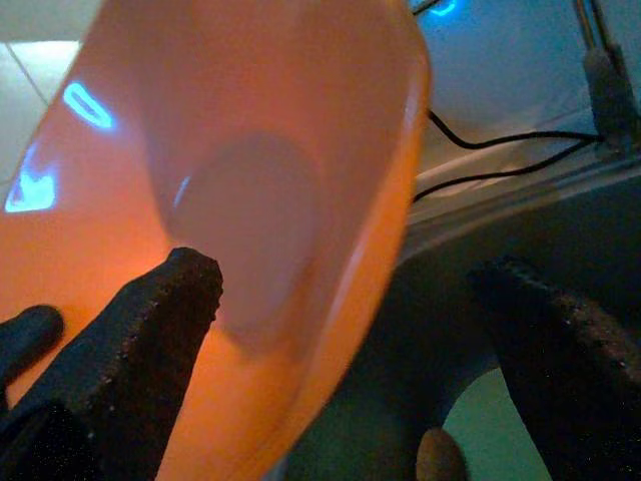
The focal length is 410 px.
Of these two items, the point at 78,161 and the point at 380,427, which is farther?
the point at 380,427

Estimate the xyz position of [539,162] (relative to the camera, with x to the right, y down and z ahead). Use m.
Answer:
(0.233, -0.074, 0.419)

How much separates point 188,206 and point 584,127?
394mm

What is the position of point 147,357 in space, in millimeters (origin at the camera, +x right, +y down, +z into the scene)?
(-29, 21, 65)

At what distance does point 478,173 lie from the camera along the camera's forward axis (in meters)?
0.45

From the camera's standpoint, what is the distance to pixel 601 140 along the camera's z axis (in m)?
0.38

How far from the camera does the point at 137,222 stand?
0.687 feet

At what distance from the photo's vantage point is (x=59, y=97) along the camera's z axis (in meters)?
0.20

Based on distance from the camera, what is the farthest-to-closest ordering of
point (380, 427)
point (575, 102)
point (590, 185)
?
point (575, 102) → point (590, 185) → point (380, 427)

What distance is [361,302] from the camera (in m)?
0.08

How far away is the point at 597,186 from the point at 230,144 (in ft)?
1.05

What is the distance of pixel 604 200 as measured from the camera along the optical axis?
34.1 cm

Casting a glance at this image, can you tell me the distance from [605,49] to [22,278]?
1.452 feet

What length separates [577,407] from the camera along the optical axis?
64 millimetres

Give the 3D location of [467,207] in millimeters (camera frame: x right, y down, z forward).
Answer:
(153, -26, 413)

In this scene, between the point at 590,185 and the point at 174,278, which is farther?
the point at 590,185

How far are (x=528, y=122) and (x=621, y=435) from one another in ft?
1.42

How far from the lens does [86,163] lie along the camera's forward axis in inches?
8.19

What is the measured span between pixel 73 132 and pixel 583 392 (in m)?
0.24

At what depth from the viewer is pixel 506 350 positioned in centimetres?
8.5

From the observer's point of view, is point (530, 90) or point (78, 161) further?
point (530, 90)

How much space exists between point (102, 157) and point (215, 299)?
0.511 ft

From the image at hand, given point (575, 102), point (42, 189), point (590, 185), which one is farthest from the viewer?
point (575, 102)
